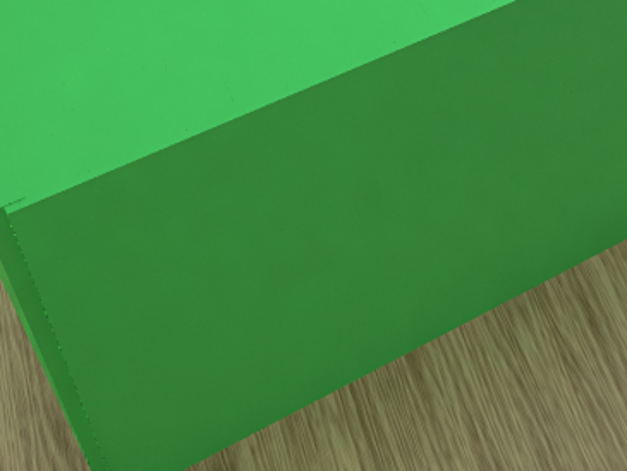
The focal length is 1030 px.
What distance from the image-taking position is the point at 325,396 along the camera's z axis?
66.0cm

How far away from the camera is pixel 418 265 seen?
579 mm

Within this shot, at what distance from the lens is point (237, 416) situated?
0.61m

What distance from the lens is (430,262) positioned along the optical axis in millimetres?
584

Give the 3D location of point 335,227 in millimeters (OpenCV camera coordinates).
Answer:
(11, -4, 495)

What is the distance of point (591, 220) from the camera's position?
66.7 centimetres

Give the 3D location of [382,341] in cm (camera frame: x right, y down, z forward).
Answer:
(4.2, 6.5, 63.8)

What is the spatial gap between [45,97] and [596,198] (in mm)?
375

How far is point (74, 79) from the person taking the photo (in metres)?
0.40

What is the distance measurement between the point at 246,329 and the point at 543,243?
0.22 m

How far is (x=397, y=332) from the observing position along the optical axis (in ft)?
2.10

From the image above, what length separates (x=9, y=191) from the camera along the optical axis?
0.37 meters

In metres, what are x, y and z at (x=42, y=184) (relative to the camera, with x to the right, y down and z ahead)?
(-0.097, -0.018, 0.369)

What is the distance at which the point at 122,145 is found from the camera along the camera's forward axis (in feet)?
1.25
